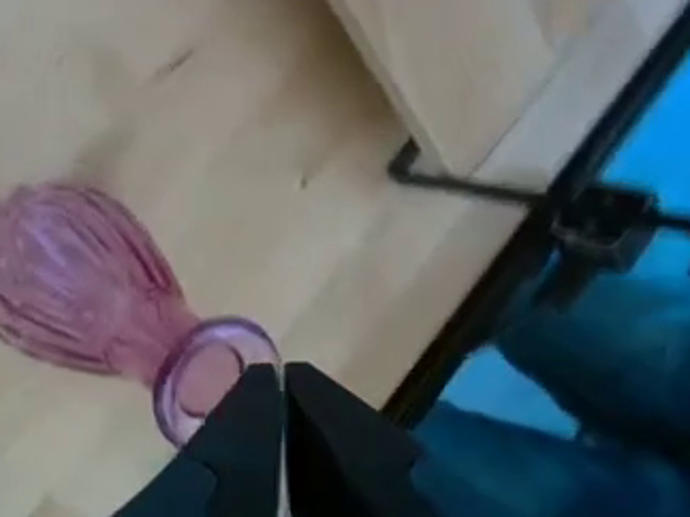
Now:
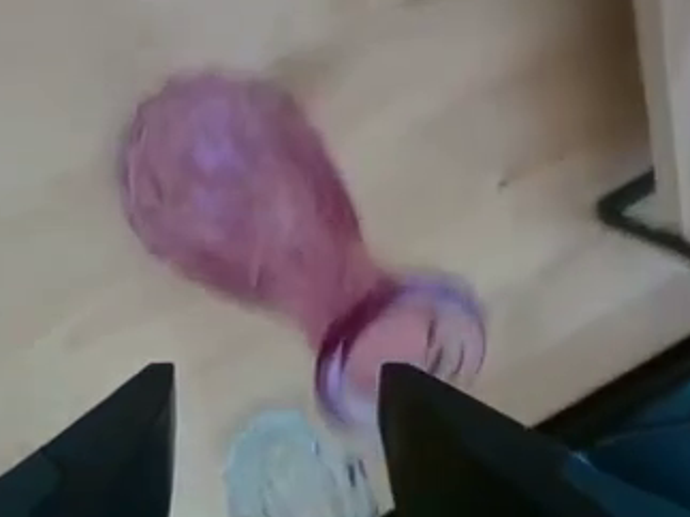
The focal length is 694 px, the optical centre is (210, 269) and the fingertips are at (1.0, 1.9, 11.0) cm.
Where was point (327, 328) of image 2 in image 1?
[155, 380]
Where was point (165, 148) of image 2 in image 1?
[6, 262]
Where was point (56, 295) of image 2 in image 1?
out of view
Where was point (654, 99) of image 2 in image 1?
[386, 85]
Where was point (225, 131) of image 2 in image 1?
[47, 235]
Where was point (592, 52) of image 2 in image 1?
[329, 52]
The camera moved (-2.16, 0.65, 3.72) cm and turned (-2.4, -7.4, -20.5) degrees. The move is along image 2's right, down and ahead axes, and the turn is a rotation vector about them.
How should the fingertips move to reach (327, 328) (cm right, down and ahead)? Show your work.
In image 1: (155, 380)
Lens distortion: small
Corrected for the turn = (155, 380) rotated by (2.4, 7.4, 20.5) degrees = (213, 340)
Parallax in x = 213 − 327 = -114 px
Pixels from centre = 213 − 210 = 3 px
Depth = (focal length × move right − pixels from centre × move ahead) / parallax = (694 × (-2.16) − 3 × 3.72) / (-114) = (-1499.04 − 11.16) / (-114) = -1510.2 / (-114) = 13.2 cm
Right of the camera = (x − centre x) × depth / focal length = (327 − 210) × 13.2 / 694 = 2.2 cm
Down from the camera = (y − centre y) × depth / focal length = (328 − 269) × 13.2 / 694 = 1.1 cm
From the fingertips = (right, down, depth) − fingertips = (2.2, 1.1, 13.2) − (1.0, 1.9, 11.0) = (1.2, -0.8, 2.2) cm
Between the fingers? no
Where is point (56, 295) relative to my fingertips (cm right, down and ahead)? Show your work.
In image 1: out of view, so can't triangulate
Depth ≈ 25.7 cm
Right of the camera = (x − centre x) × depth / focal length = (56 − 210) × 25.7 / 694 = -5.7 cm
Down from the camera = (y − centre y) × depth / focal length = (295 − 269) × 25.7 / 694 = 1.0 cm
From the fingertips = (right, down, depth) − fingertips = (-5.7, 1.0, 25.7) − (1.0, 1.9, 11.0) = (-6.7, -0.9, 14.7) cm
Between the fingers? no
